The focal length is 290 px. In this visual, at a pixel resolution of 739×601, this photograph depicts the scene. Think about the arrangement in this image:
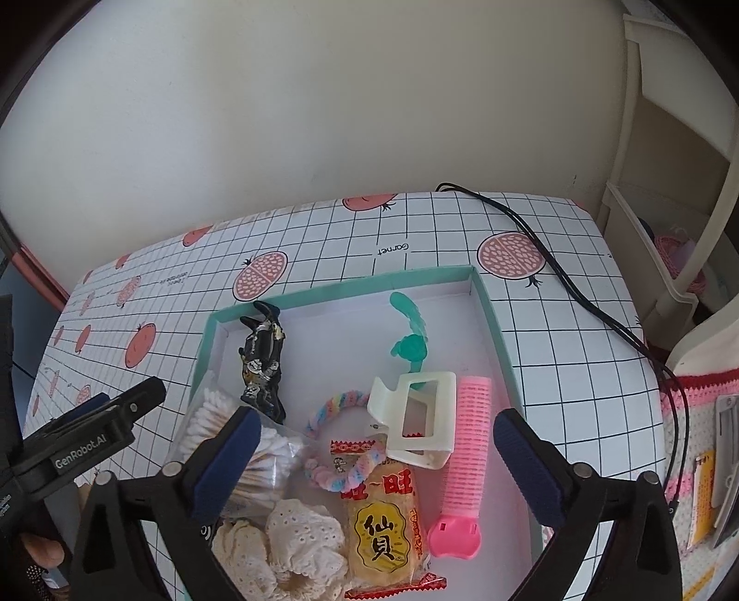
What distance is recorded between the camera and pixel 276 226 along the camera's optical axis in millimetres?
334

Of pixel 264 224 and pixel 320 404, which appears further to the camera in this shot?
pixel 264 224

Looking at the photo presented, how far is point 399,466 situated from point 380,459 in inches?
0.45

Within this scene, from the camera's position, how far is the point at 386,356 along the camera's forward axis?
207 mm

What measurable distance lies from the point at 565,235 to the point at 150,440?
0.482 metres

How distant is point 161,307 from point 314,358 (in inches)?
10.57

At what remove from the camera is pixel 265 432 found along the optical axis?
5.87 inches

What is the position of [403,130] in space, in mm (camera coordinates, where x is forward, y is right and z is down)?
(313, 39, -262)

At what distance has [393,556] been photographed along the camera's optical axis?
112 mm

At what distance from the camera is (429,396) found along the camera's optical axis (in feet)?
0.545

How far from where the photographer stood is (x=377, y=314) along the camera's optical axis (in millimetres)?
227

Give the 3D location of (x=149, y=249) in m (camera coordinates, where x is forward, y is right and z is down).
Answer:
(0.423, -0.453, -0.154)

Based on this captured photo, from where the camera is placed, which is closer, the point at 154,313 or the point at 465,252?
the point at 465,252

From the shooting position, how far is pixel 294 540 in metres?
0.109

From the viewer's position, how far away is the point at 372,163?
361 mm

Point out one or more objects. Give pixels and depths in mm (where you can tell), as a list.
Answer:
- green toy (413, 349): 158 mm
- yellow snack packet (384, 523): 124 mm
- pastel hair tie (337, 402)
- teal-rimmed tray (351, 287): 218 mm
- pink hair roller (467, 453): 138 mm
- lace scrunchie (296, 541)

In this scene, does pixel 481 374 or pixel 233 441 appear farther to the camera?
pixel 481 374

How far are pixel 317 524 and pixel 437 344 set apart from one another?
0.475ft
